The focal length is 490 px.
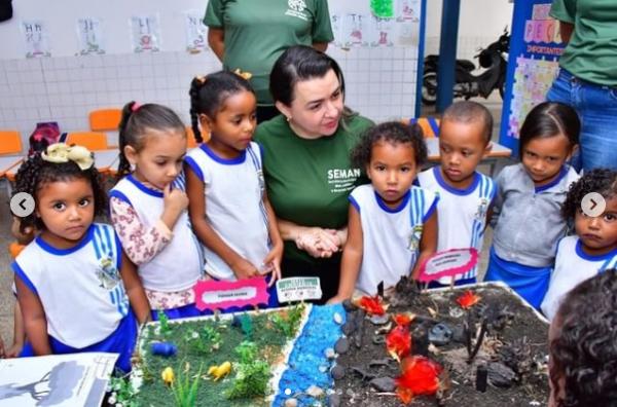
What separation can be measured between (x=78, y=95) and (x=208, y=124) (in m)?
3.60

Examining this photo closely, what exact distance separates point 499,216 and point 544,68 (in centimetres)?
227

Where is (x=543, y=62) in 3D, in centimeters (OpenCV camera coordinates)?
(183, -110, 384)

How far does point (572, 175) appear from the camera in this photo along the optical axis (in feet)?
6.54

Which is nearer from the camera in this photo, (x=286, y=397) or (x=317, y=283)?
(x=286, y=397)

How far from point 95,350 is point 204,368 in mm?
618

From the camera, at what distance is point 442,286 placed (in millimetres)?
1940

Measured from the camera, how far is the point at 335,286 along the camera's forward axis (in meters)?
2.17

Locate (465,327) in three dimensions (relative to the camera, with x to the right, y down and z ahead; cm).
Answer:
(43, 34, 134)

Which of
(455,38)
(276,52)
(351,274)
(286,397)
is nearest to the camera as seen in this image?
(286,397)

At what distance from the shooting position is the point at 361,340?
139cm

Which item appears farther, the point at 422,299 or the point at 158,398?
the point at 422,299

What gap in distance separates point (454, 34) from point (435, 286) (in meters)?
7.32

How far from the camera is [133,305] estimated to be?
5.90ft

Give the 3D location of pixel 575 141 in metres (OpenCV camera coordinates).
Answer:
(1.07, -0.25, 1.97)

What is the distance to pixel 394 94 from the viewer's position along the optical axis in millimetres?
5074

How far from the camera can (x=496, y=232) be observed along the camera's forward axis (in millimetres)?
2129

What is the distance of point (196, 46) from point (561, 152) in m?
3.76

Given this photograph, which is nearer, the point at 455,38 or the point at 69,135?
the point at 69,135

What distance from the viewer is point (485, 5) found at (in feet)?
33.4

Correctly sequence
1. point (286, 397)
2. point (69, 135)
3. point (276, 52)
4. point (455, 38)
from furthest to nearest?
1. point (455, 38)
2. point (69, 135)
3. point (276, 52)
4. point (286, 397)

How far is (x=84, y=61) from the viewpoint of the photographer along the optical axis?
4719 mm

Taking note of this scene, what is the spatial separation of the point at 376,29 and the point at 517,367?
4156mm
